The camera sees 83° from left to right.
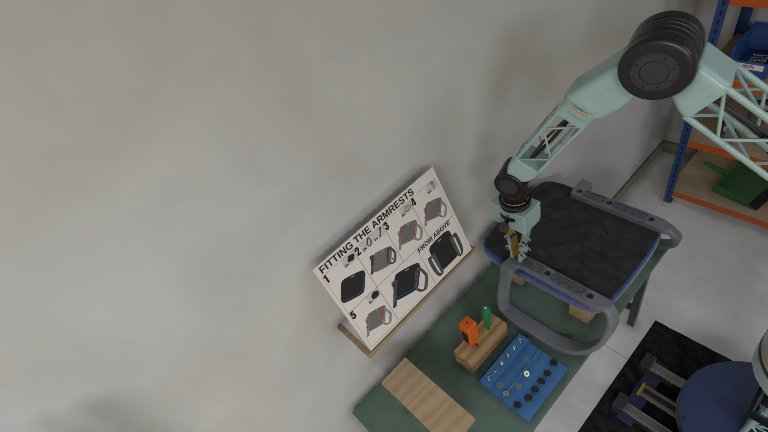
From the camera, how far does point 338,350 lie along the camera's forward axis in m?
1.298

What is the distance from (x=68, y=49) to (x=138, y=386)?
645 millimetres

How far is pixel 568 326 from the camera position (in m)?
1.486

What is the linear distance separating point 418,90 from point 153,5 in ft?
2.004

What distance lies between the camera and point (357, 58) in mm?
917

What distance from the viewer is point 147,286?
0.808 meters

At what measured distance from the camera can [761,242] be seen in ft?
7.127

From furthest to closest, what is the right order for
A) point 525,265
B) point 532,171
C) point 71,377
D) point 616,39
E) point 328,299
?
1. point 616,39
2. point 525,265
3. point 328,299
4. point 532,171
5. point 71,377

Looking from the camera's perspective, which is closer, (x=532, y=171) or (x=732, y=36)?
(x=532, y=171)

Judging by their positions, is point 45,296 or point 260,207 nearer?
point 45,296

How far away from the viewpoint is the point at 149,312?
2.731 ft

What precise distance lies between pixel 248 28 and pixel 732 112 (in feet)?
2.820

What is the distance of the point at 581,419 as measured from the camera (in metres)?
1.838

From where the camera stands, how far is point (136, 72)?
0.657 metres

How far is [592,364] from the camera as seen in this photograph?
1.977 meters

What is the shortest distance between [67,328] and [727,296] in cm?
250.6

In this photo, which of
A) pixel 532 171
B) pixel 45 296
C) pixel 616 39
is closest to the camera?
pixel 45 296

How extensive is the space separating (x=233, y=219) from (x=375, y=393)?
2.973ft

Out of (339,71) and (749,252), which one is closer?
(339,71)

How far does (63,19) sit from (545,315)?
150.7 cm

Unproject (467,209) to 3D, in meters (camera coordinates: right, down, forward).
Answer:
(0.281, -0.022, 1.468)

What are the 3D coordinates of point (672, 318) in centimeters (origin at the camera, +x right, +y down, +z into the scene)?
(134.1, 47.7, 202.8)

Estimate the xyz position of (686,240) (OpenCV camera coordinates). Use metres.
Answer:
(1.583, 0.128, 2.282)
